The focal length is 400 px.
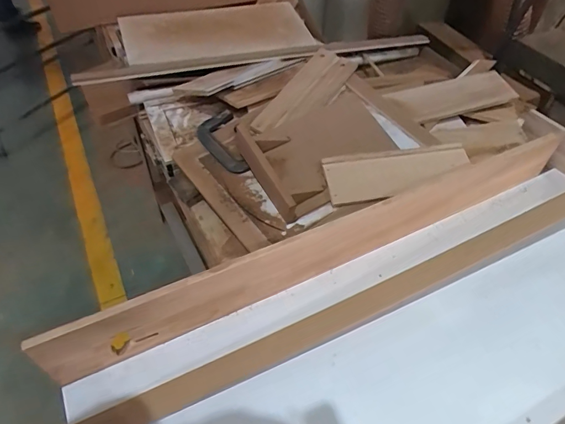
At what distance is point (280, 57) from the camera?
1370 millimetres

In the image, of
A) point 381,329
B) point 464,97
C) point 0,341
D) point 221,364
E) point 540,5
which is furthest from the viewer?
point 540,5

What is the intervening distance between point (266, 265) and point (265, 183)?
0.32 metres

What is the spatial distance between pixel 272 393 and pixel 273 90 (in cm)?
80.4

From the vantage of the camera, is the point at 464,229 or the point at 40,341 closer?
the point at 40,341

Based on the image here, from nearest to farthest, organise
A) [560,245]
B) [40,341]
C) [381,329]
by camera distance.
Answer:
[40,341]
[381,329]
[560,245]

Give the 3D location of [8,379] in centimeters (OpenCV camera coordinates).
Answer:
(-110.8, 67.6, 157.9)

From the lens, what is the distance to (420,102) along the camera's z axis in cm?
110.0

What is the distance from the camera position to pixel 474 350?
0.71 m

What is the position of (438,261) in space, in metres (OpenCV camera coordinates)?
(0.277, 0.088, 0.705)

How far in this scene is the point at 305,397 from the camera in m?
0.63

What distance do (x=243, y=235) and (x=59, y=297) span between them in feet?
5.17

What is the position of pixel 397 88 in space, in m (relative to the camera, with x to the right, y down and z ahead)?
(0.335, -0.359, 1.174)

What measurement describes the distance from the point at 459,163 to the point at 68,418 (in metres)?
0.92

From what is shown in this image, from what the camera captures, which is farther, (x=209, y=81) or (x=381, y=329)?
(x=209, y=81)

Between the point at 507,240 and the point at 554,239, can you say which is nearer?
the point at 507,240

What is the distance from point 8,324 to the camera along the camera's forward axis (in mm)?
1885

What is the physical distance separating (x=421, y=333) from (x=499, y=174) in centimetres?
40.5

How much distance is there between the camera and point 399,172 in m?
0.90

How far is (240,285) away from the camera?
67.9cm

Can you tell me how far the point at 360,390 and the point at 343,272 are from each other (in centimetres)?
22.6

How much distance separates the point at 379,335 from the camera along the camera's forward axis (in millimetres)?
709

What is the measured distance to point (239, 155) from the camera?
0.99m
